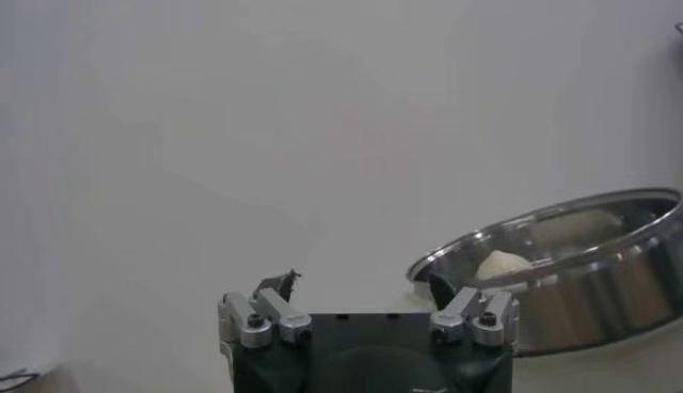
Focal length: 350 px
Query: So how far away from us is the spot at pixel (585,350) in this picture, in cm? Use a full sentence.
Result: Seen from the camera, the spot at pixel (585,350) lies at a depth of 28.5 cm.
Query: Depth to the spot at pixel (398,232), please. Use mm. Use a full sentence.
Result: The distance between the lens and the spot at pixel (398,232) is 705 mm.
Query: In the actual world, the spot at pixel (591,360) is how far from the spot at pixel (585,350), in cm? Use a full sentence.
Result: The 3D distance between the spot at pixel (591,360) and the spot at pixel (585,350) comes to 1.1 cm.
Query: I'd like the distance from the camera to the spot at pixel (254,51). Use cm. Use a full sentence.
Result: Relative to the camera, the spot at pixel (254,51) sits at a depth of 68.7 cm.
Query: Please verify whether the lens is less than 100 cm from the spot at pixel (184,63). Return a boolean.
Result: True
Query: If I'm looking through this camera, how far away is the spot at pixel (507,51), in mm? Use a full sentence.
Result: The spot at pixel (507,51) lies at roughly 802 mm from the camera.
